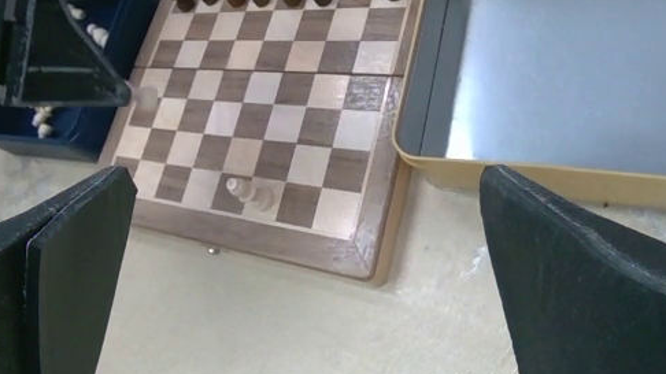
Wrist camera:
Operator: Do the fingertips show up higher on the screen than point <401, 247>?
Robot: Yes.
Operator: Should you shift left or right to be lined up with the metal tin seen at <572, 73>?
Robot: Right, judging by the image.
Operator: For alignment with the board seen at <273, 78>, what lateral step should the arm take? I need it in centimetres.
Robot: 2.9 cm to the left to line up with the board seen at <273, 78>.
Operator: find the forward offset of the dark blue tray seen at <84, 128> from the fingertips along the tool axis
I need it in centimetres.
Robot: It's 24.5 cm.
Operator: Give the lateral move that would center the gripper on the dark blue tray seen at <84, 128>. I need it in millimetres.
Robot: Estimate: 203 mm to the left.
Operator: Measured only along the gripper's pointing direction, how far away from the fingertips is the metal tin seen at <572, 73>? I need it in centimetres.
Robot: Still 18.5 cm.
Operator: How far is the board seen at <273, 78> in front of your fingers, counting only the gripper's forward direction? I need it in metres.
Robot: Around 0.242 m forward.
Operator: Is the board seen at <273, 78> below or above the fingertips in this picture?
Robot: In the picture, the board seen at <273, 78> is above the fingertips.
